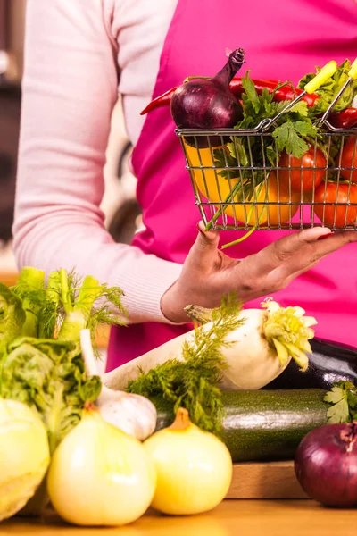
[request] How far do you reckon the red chili pepper seen at column 238, row 91 is from the dill sprig seen at column 196, row 371, in inches?
[reply] 9.4 inches.
[request] Compared with the yellow onion seen at column 100, row 474, is the red onion seen at column 209, row 101 farther from the camera? Answer yes or no.
[reply] Yes.
[request] Tell me the distance from the viewpoint to the white daikon radish seen at column 243, row 352. Measure in inches.
[reply] 43.3 inches.
